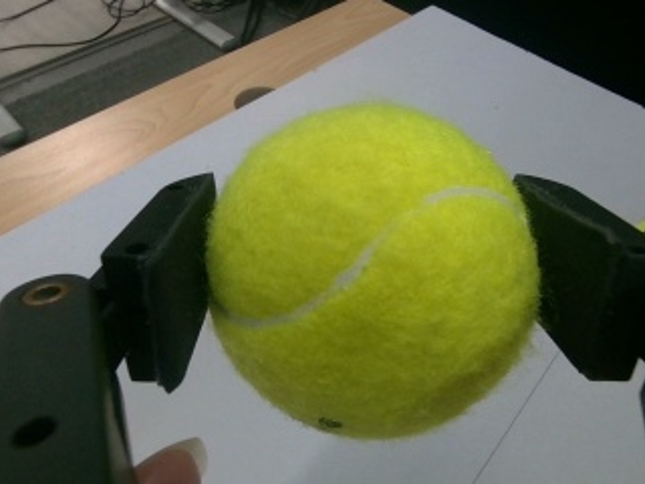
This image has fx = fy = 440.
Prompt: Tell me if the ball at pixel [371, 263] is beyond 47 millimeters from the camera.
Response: Yes

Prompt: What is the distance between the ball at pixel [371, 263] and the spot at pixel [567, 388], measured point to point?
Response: Approximately 228 millimeters.

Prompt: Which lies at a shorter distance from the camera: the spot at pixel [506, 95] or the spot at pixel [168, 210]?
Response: Pretty sure it's the spot at pixel [168, 210].

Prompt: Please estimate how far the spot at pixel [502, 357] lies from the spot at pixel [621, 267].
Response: I'd say 26 millimeters.

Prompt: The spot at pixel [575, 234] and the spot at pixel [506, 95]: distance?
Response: That's roughly 372 millimeters.

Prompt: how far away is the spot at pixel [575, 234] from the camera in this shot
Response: 86 millimeters.

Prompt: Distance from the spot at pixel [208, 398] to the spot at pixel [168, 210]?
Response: They're about 165 millimeters apart.

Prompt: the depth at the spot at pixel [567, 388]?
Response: Estimated at 241 millimeters.

